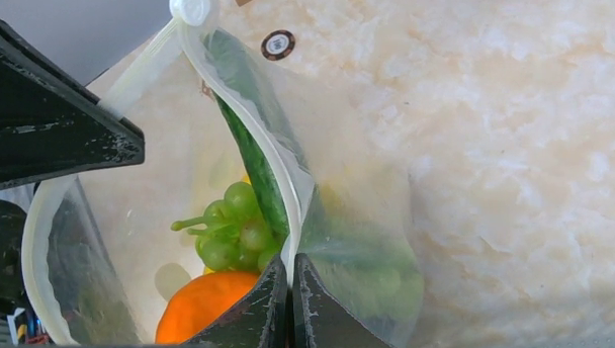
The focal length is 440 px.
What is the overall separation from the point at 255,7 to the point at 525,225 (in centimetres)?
38.9

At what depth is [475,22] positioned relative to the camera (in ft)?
1.442

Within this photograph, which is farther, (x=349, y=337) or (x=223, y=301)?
(x=223, y=301)

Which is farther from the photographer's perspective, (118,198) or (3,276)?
(118,198)

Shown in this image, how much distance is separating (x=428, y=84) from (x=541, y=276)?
0.201 m

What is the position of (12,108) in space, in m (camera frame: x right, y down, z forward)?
(-0.118, -0.026, 0.174)

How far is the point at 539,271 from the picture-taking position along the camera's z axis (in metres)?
0.331

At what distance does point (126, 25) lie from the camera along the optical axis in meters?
0.619

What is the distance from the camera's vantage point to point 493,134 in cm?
38.7

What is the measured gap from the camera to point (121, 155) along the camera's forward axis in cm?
20.8

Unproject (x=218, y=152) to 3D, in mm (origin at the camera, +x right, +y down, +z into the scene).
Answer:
(-94, -23, 467)

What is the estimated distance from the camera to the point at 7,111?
0.173 meters

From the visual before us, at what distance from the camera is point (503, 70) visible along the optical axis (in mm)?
410

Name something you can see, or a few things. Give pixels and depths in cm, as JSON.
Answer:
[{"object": "grapes", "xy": [234, 223], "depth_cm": 23.8}]

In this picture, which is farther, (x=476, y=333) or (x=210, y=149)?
(x=210, y=149)

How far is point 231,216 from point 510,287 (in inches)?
8.98

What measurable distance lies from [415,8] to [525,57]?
12.5 cm

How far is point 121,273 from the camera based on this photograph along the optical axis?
0.441m
